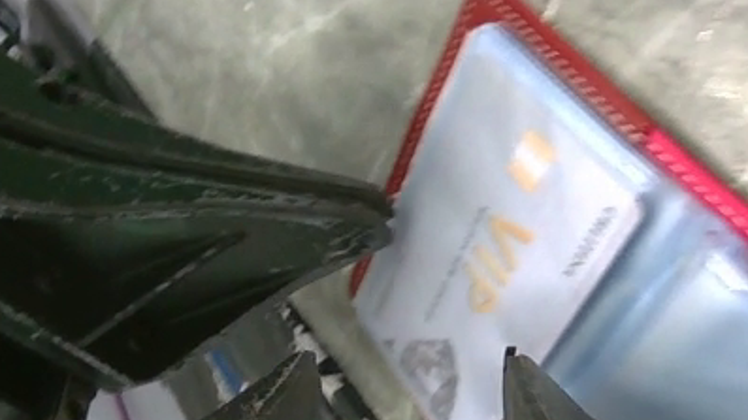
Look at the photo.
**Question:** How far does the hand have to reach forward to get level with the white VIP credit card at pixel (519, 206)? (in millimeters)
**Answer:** 32 millimeters

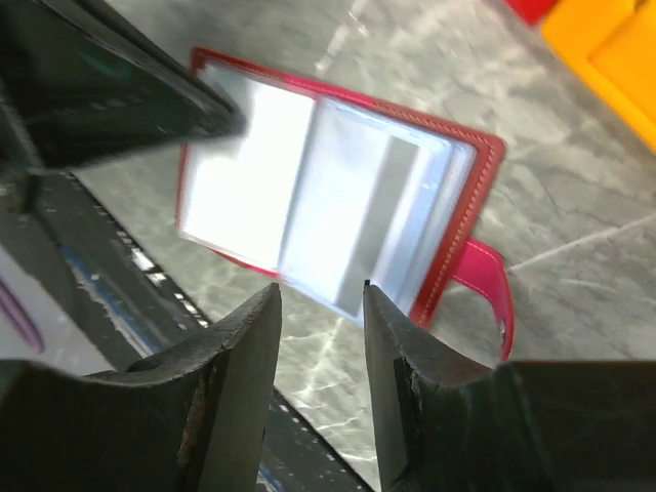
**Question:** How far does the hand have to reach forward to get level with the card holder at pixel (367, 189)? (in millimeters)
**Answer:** 53 millimeters

